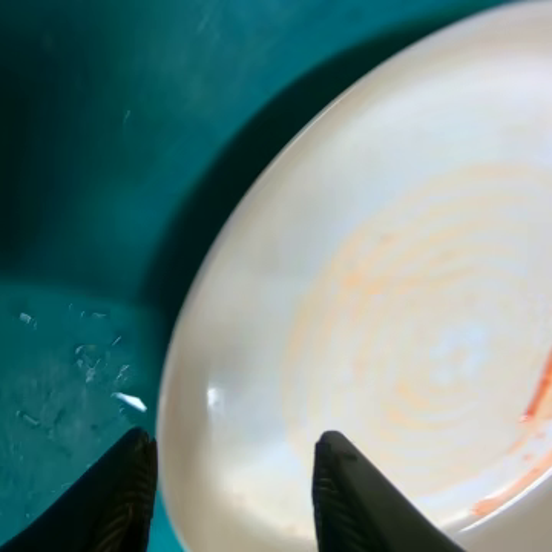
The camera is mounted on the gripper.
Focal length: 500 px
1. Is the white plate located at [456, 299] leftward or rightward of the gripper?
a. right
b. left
a. right
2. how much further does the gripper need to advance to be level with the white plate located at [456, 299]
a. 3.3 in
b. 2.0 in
b. 2.0 in
